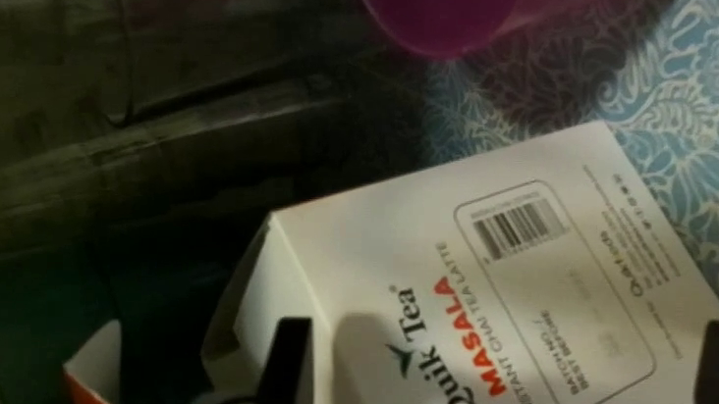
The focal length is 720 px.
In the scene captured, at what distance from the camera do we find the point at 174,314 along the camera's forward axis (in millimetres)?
361

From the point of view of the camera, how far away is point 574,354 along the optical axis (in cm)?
19.5

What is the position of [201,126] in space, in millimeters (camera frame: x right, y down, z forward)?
(-77, -36, 355)

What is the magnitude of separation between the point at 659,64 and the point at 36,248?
28.7 cm

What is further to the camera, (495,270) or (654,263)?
(654,263)

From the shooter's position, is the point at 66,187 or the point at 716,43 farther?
the point at 66,187

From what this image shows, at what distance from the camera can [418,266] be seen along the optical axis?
7.60 inches

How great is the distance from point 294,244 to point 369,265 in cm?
2.1

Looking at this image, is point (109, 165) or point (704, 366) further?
point (109, 165)

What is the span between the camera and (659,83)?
22.6 centimetres

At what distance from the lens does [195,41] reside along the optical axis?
10.54 inches

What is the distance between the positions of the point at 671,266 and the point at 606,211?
26 mm

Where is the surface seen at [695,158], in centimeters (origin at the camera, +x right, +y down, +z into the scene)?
(10.3, -1.3, 22.1)

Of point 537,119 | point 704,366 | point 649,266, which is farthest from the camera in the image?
point 537,119

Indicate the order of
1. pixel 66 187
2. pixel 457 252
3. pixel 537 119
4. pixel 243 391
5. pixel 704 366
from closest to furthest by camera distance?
pixel 704 366
pixel 457 252
pixel 243 391
pixel 537 119
pixel 66 187

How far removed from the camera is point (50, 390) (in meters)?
0.326

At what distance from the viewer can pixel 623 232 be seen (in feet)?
0.730

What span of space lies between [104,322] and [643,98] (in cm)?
26.0

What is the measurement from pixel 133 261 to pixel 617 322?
25.4cm

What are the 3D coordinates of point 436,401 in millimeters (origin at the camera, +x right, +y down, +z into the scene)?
(19, 50, 176)

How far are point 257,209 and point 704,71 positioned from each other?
0.259 meters

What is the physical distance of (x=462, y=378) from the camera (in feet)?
0.592

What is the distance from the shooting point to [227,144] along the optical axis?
0.368 metres
